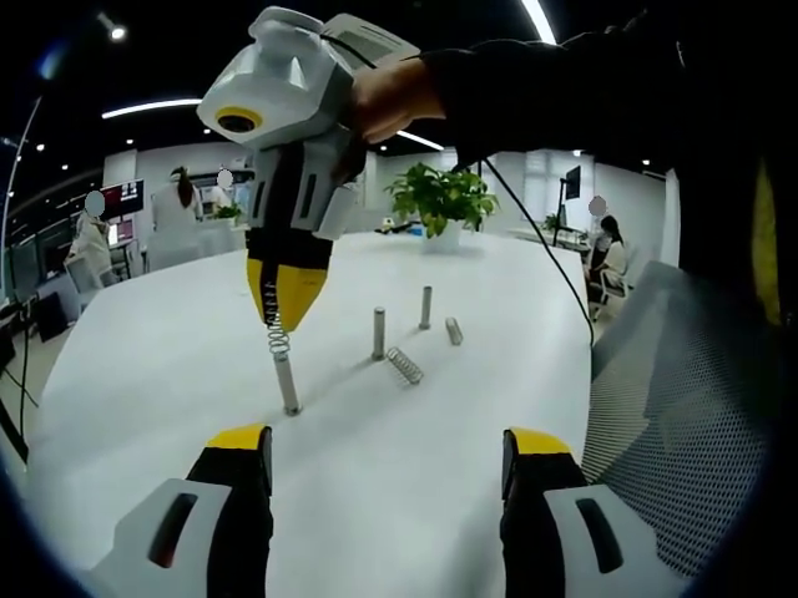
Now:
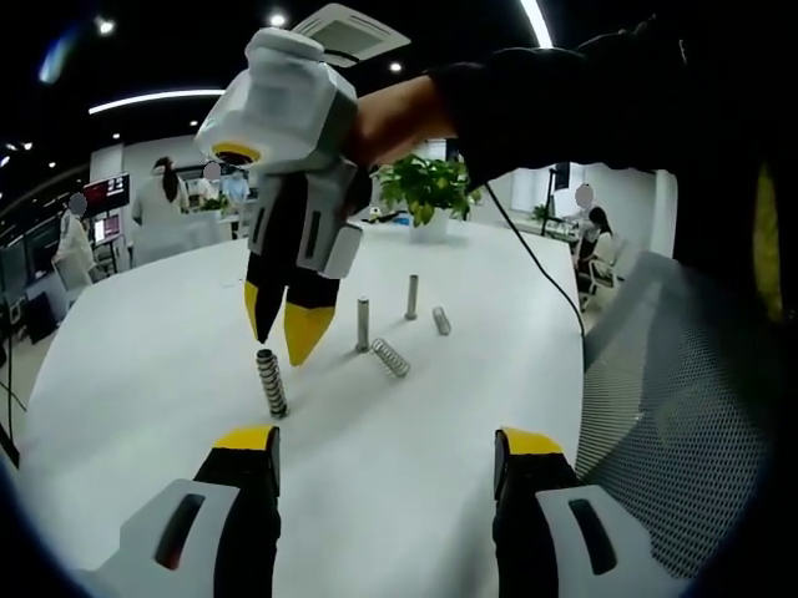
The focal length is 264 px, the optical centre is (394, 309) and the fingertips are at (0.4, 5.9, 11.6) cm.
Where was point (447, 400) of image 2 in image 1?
[458, 406]
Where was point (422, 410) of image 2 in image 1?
[434, 415]
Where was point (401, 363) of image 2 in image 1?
[415, 371]
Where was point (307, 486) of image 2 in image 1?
[312, 489]
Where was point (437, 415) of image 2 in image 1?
[448, 420]
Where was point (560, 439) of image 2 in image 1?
[567, 439]
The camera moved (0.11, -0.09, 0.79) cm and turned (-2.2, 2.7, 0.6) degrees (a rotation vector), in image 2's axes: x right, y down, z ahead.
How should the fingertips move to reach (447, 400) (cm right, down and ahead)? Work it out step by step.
In image 1: (458, 406)
Lens distortion: small
Corrected for the turn = (458, 406) rotated by (2.2, -2.7, -0.6) degrees = (445, 393)
Disparity in y = 393 − 400 = -7 px, too small to triangulate
Depth ≈ 21.4 cm
Right of the camera ≈ 4.5 cm
Down from the camera ≈ 7.8 cm
From the fingertips = (right, down, depth) − fingertips = (4.5, 7.8, 21.4) − (0.4, 5.9, 11.6) = (4.1, 1.9, 9.8) cm
Is that point where the fingertips would close? no
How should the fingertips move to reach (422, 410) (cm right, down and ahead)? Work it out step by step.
In image 1: (434, 415)
Lens distortion: small
Corrected for the turn = (434, 415) rotated by (2.2, -2.7, -0.6) degrees = (422, 402)
Disparity in y = 402 − 410 = -8 px, too small to triangulate
Depth ≈ 20.2 cm
Right of the camera ≈ 2.3 cm
Down from the camera ≈ 8.2 cm
From the fingertips = (right, down, depth) − fingertips = (2.3, 8.2, 20.2) − (0.4, 5.9, 11.6) = (1.9, 2.3, 8.6) cm
Is that point where the fingertips would close? no
